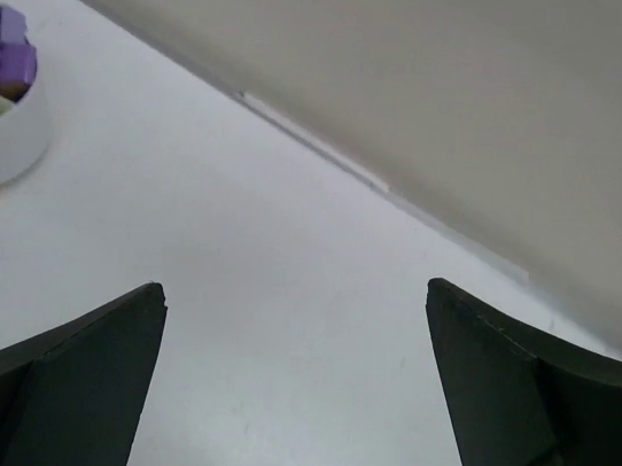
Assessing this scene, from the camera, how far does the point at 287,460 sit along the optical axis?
373mm

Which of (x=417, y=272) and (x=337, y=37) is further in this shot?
(x=417, y=272)

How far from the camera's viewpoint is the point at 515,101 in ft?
1.406

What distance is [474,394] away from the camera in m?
0.105

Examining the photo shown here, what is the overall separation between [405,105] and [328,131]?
0.111 m

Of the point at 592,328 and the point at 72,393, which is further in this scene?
the point at 592,328

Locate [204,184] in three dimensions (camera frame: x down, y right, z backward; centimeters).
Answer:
(-5.1, -11.1, -47.5)

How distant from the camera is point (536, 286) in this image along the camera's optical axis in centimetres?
56.0

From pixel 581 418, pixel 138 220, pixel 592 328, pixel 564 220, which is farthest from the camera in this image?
pixel 592 328

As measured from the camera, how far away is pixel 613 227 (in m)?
0.479

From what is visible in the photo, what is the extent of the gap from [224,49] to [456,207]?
0.343 meters

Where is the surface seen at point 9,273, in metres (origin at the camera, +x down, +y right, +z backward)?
(0.034, -0.250, -0.373)

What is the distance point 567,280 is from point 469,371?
0.533 m

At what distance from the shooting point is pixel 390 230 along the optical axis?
52.5cm

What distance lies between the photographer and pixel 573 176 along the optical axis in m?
0.457

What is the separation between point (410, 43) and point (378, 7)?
0.148ft

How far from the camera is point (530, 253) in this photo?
558 mm

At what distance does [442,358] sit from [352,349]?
31.6cm

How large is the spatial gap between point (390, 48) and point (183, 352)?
1.142 ft

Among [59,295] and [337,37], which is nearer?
[59,295]

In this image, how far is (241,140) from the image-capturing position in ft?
1.700

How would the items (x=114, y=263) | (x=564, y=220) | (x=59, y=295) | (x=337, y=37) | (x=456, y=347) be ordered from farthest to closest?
(x=564, y=220), (x=337, y=37), (x=114, y=263), (x=59, y=295), (x=456, y=347)

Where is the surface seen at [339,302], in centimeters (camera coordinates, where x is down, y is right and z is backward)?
(7.0, 2.8, -45.8)
